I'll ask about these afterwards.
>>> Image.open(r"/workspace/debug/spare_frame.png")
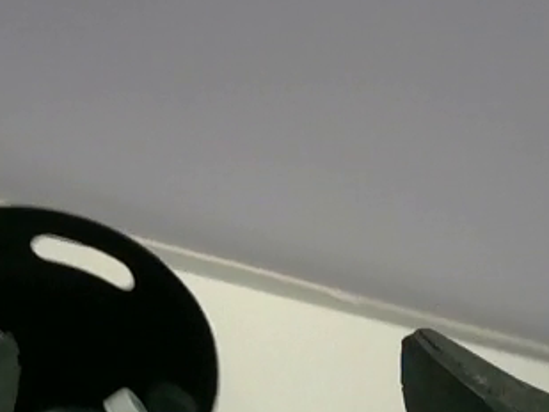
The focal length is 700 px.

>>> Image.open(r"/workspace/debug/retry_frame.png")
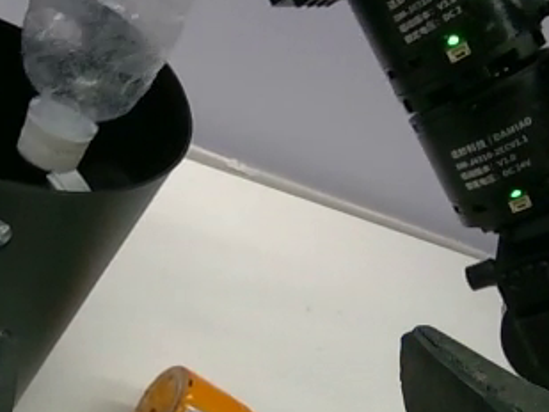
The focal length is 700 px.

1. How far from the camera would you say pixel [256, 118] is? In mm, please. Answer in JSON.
{"estimate_mm": 842}
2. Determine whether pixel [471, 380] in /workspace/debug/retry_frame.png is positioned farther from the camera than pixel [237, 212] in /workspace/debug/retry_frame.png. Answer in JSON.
{"estimate": false}
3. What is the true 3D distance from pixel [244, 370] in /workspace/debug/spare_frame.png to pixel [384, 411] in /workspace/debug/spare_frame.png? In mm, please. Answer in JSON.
{"estimate_mm": 160}
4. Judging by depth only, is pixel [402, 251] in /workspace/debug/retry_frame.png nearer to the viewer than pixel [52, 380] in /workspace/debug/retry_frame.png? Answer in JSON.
{"estimate": false}
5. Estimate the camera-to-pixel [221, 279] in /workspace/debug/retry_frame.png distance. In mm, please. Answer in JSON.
{"estimate_mm": 679}
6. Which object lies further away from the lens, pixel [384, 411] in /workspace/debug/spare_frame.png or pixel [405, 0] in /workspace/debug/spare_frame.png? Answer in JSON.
{"estimate": "pixel [384, 411] in /workspace/debug/spare_frame.png"}
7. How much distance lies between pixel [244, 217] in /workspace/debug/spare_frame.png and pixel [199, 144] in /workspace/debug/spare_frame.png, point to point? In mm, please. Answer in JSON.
{"estimate_mm": 107}
